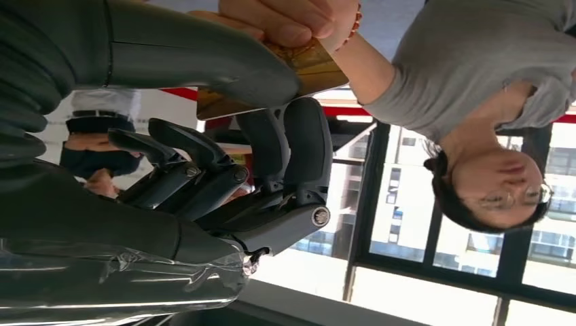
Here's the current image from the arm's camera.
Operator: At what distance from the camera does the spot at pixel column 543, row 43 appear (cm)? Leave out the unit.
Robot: 48.4
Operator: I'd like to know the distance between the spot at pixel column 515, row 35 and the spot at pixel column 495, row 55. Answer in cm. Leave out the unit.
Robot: 4.0
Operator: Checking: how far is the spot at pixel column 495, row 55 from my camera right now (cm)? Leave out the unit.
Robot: 49.6
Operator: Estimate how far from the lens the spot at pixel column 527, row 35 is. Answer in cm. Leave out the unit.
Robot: 48.4
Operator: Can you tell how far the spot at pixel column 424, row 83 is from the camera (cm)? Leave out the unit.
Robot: 53.3
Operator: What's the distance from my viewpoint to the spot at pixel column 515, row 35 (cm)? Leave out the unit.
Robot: 48.5
